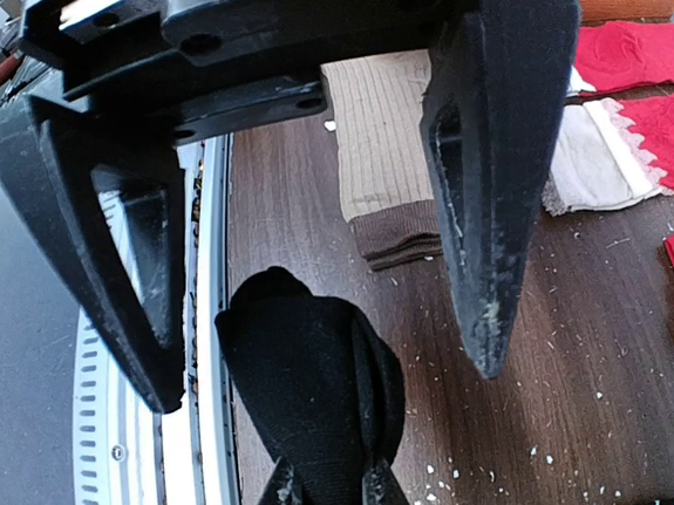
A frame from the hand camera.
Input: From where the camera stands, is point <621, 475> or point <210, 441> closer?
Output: Point <621, 475> is closest.
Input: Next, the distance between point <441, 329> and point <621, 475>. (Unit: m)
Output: About 0.129 m.
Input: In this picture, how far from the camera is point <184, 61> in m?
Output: The depth is 0.078 m.
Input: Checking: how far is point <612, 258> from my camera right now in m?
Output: It's 0.193 m away.
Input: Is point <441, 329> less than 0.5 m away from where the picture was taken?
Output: Yes.
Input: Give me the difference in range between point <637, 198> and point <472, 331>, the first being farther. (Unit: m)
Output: by 0.116 m
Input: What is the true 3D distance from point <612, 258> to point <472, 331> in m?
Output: Just about 0.173 m.
